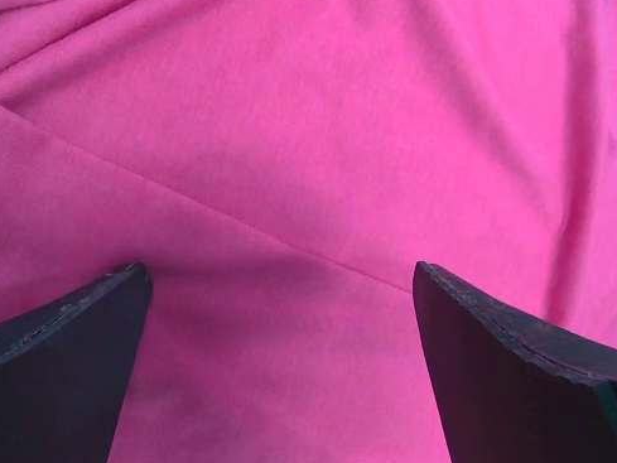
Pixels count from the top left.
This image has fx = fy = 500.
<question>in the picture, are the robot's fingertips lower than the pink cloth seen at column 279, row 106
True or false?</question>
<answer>true</answer>
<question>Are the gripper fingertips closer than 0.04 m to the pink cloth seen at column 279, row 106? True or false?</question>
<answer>false</answer>
